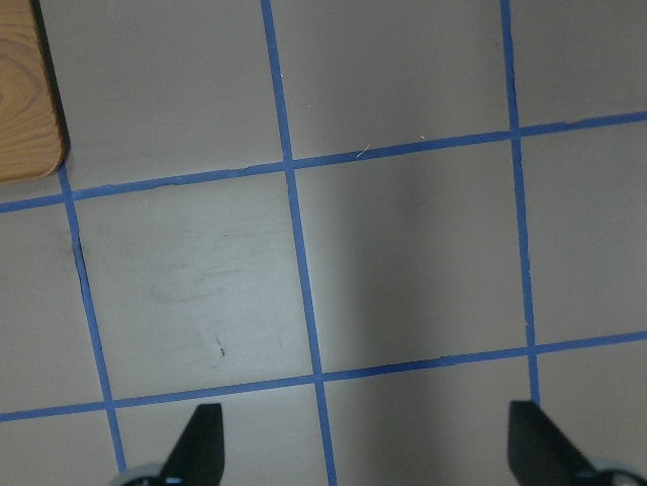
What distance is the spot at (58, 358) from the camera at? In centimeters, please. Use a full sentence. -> Along the camera's viewing axis, the spot at (58, 358) is 52.7 centimeters out.
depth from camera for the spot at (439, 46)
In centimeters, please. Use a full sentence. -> Relative to the camera, the spot at (439, 46) sits at a depth of 48.2 centimeters.
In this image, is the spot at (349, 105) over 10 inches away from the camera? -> yep
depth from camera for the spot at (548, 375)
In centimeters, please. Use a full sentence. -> The spot at (548, 375) sits 52.6 centimeters from the camera.
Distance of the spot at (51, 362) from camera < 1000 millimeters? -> yep
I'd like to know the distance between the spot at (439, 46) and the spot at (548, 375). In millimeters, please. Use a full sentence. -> The vector from the spot at (439, 46) to the spot at (548, 375) has a length of 379 millimeters.
